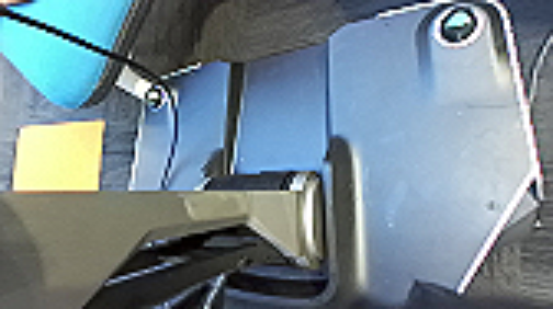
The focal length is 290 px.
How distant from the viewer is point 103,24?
1.724 feet

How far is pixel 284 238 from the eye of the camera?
30.6 centimetres

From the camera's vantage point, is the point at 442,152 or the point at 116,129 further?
the point at 116,129

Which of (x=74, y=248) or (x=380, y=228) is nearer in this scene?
(x=74, y=248)

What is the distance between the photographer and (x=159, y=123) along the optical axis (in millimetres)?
600

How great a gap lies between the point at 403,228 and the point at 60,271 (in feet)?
1.169

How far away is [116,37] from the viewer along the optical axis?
548 millimetres

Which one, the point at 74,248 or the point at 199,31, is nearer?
the point at 74,248

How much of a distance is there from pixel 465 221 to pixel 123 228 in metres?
0.362

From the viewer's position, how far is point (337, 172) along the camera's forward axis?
1.327ft

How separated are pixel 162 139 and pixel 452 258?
524 millimetres

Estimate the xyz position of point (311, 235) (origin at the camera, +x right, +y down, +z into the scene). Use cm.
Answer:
(5.0, 9.2, 33.8)

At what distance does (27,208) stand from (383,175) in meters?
0.370

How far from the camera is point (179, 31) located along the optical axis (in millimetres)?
984

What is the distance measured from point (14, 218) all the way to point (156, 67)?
100.8 centimetres

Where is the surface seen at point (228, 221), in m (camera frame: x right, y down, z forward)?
(-0.034, 0.055, 0.243)

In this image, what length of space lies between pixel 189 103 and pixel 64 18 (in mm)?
258

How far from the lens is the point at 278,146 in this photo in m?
0.498

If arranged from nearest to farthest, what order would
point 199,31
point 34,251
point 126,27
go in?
point 34,251, point 126,27, point 199,31

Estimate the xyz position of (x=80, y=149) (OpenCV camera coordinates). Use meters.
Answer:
(-0.726, -0.029, 1.104)

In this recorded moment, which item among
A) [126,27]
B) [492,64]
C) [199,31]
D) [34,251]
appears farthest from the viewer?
[199,31]

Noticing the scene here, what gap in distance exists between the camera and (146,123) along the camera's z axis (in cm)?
61.6

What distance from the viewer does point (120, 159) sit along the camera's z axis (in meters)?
1.027
